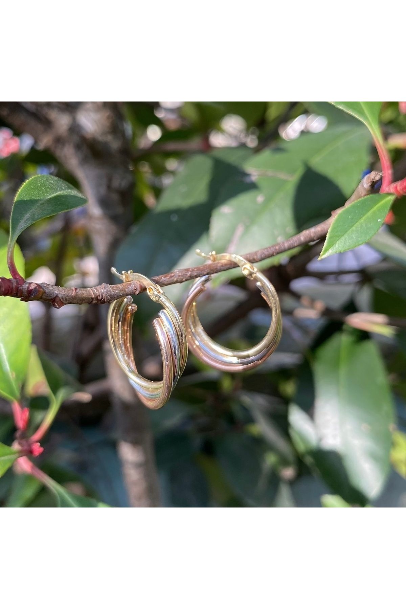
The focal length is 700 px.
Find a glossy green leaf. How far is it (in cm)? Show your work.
Location: (347, 416)
Opposite edges: (342, 332), (353, 503)
Size in the image = √((353 − 342)² + (503 − 332)²) = 171 px
Physical size ≈ 6.3 cm
Distance = focal length × physical size / size in the image = 700 × 6.3 / 171 = 25.8 cm
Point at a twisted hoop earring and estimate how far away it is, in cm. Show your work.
Location: (164, 336)
Opposite edges: (131, 270), (163, 404)
Size in the image = √((163 − 131)² + (404 − 270)²) = 138 px
Physical size ≈ 3.2 cm
Distance = focal length × physical size / size in the image = 700 × 3.2 / 138 = 16.2 cm
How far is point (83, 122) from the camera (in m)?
0.249
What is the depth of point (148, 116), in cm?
32.5
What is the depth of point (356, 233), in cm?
14.7
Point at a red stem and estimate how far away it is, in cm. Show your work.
Location: (384, 164)
Opposite edges: (376, 137), (386, 191)
Size in the image = √((386 − 376)² + (191 − 137)²) = 55 px
Physical size ≈ 1.3 cm
Distance = focal length × physical size / size in the image = 700 × 1.3 / 55 = 16.5 cm
